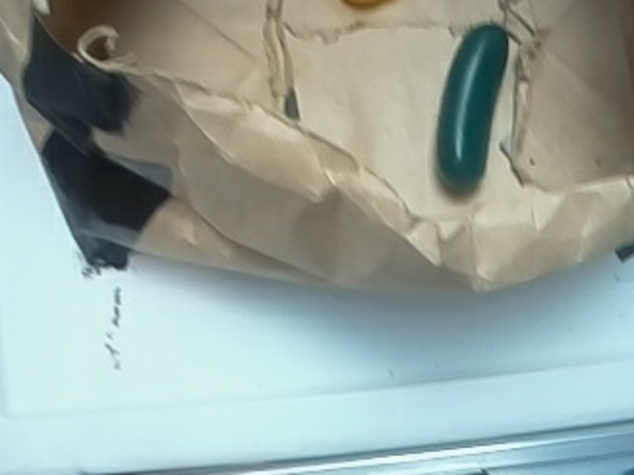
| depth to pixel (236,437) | 28.1 centimetres |
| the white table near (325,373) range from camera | 28.2 centimetres |
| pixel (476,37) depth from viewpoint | 28.0 centimetres |
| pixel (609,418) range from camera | 27.0 centimetres |
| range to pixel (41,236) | 30.1 centimetres |
